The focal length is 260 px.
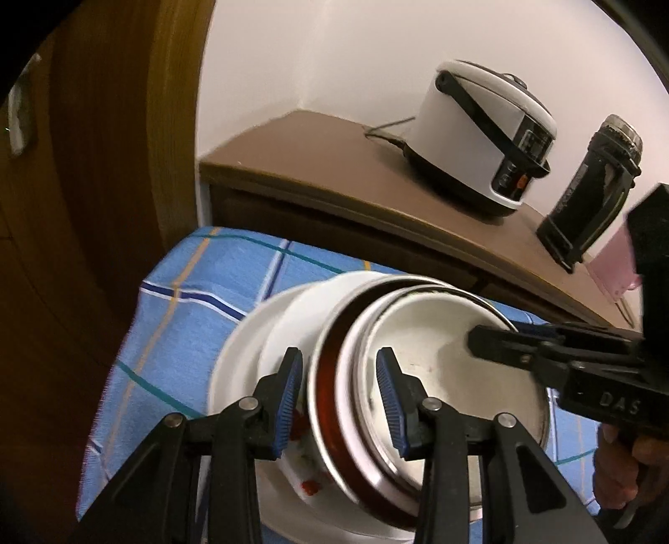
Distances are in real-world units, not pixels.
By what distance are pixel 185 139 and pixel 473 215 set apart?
14.38 inches

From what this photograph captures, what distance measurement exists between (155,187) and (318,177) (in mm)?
168

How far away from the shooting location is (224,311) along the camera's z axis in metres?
0.173

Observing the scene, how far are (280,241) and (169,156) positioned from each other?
0.451 feet

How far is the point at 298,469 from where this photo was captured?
92 millimetres

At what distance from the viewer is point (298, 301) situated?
150mm

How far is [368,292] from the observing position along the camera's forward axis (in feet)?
0.372

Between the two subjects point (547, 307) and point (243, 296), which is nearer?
point (243, 296)

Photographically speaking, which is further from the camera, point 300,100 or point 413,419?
point 300,100

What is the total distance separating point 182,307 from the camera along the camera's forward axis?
169 mm

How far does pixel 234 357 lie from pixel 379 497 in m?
0.115

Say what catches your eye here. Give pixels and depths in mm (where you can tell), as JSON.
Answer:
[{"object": "brown sideboard", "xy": [314, 151], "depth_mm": 310}, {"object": "larger white plate", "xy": [234, 356], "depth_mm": 143}, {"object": "black flask", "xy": [593, 188]}, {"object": "blue checked cloth", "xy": [200, 285], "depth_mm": 183}, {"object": "floral plate", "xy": [301, 317], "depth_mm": 144}, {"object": "white rice cooker", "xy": [480, 134], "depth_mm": 226}]

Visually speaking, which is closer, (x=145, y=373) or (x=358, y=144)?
(x=145, y=373)

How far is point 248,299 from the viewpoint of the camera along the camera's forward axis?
18.6 cm

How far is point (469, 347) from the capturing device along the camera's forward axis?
134mm

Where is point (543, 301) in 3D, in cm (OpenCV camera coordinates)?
(31.9, 2.2, 30.0)

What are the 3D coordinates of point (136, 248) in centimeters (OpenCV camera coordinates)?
(-22.8, -4.5, 22.3)

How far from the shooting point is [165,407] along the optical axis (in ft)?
0.391
